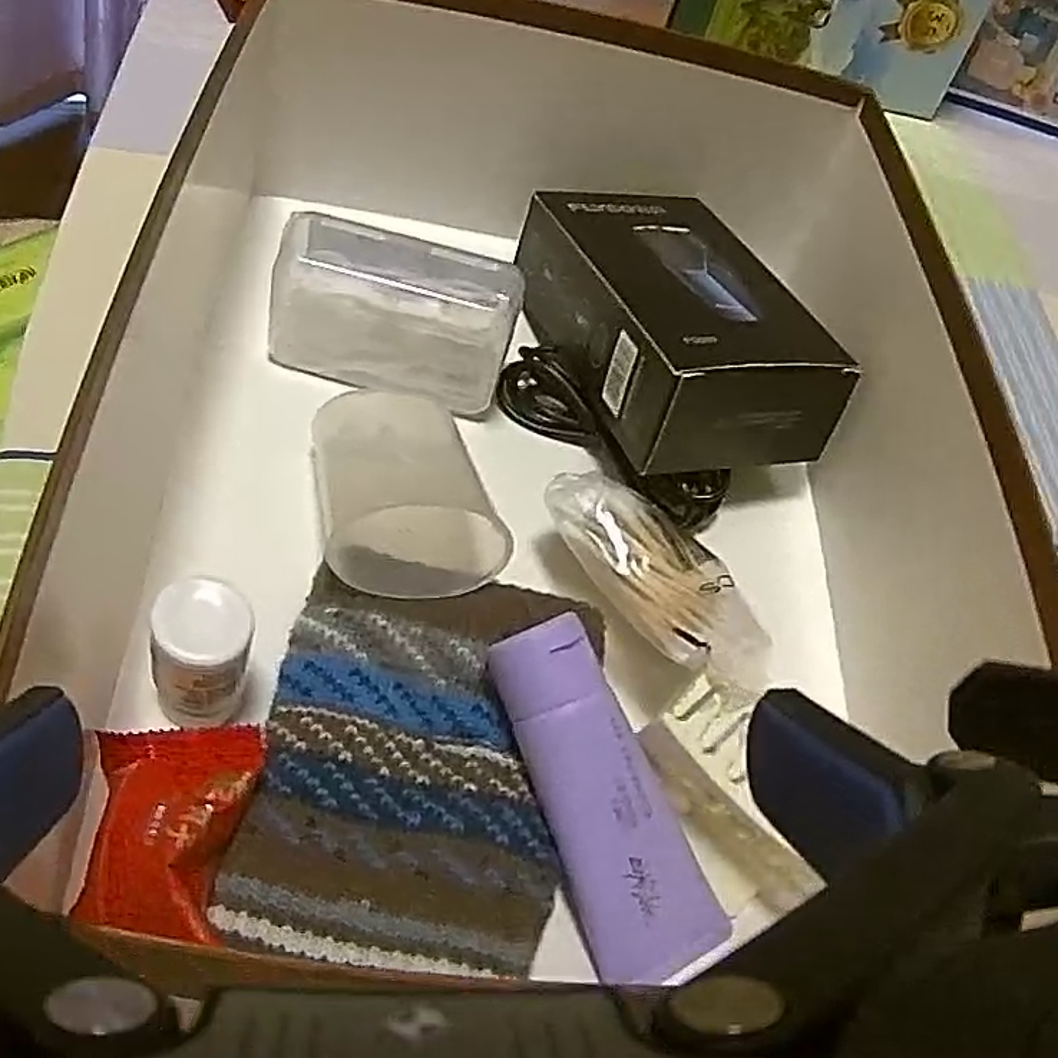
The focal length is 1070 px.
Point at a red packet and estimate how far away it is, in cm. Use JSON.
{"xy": [172, 829], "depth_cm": 24.1}
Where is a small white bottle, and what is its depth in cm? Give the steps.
Pixel: (204, 650)
Edge pixels: (149, 652), (251, 652)
Span in pixels = 251 - 149 = 102 px
Physical span ≈ 2.6 cm
Distance = focal length × physical span / span in pixels = 1070 × 2.6 / 102 = 27.3 cm
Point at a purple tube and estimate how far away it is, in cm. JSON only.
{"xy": [624, 807], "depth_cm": 26.9}
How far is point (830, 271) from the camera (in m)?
0.399
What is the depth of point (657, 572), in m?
0.317
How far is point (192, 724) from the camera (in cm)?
28.7
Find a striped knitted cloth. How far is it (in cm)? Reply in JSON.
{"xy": [387, 793], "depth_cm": 27.3}
